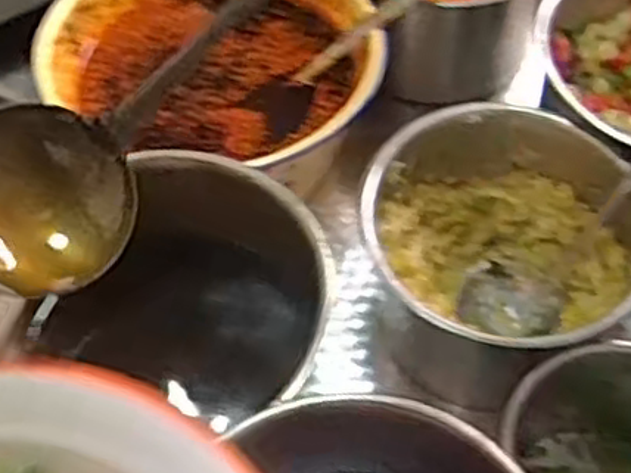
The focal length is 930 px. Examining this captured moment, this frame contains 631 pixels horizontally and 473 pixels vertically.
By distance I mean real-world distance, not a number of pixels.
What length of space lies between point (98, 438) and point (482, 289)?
0.310 meters

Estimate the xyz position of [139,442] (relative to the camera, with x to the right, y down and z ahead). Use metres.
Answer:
(-0.053, 0.062, 0.288)

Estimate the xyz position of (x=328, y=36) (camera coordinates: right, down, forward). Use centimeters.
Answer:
(0.8, -13.1, 59.7)

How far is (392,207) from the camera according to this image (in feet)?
1.764

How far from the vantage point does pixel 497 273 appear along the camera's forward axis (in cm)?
55.1

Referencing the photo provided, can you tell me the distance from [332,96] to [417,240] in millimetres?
105

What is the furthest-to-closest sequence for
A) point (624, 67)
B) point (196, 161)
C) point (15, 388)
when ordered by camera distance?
1. point (624, 67)
2. point (196, 161)
3. point (15, 388)

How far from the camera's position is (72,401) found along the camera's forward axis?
0.956 feet

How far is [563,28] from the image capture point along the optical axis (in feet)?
1.997

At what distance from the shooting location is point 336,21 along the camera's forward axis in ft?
1.955

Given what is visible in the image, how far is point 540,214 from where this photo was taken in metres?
0.558

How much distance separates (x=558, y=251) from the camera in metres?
0.545

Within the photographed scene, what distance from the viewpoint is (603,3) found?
1.971 feet

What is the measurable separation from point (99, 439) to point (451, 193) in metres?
0.327

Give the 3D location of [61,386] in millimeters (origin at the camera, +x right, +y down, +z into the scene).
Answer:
(-78, 46, 291)

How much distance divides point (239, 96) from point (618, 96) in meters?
0.258

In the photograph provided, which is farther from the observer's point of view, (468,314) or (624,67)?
(624,67)

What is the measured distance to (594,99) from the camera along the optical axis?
61.8cm

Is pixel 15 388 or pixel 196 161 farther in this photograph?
pixel 196 161

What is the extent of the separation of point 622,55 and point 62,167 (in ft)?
1.481

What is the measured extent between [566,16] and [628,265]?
187 mm

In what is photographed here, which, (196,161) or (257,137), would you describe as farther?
(257,137)

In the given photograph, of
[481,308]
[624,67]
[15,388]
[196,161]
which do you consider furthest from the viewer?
[624,67]
